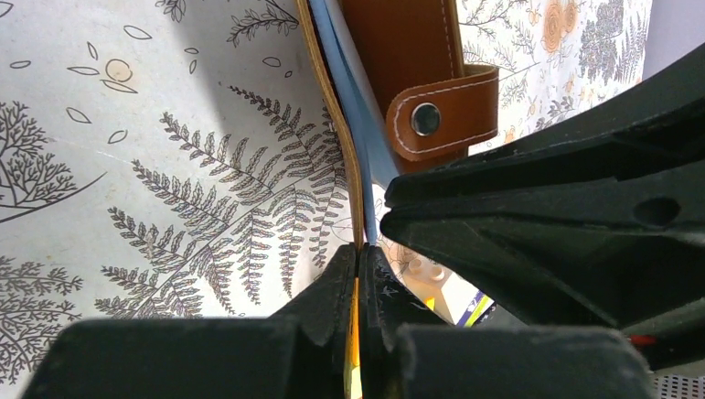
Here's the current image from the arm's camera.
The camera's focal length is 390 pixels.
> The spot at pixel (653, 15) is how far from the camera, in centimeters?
57.9 cm
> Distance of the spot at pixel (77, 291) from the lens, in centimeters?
13.4 cm
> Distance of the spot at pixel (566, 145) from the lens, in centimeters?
11.4 cm
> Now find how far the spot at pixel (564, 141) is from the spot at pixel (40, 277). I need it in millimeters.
168 mm
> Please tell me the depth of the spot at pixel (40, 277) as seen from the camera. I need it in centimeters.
12.6 cm
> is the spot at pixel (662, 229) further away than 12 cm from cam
No
